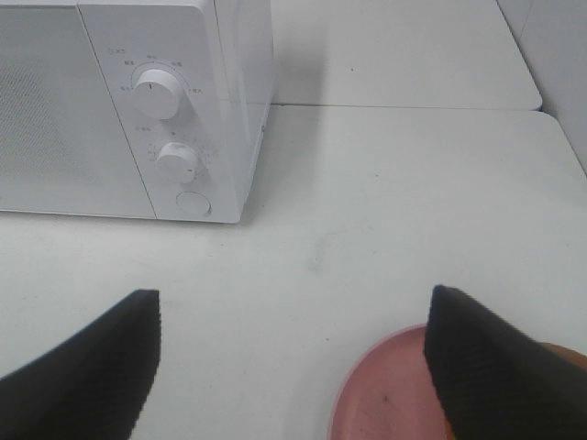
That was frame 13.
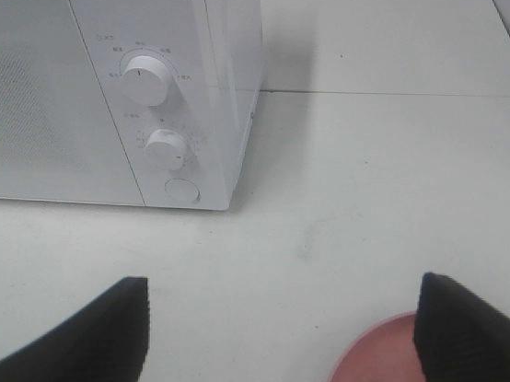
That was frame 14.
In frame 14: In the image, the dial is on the left.
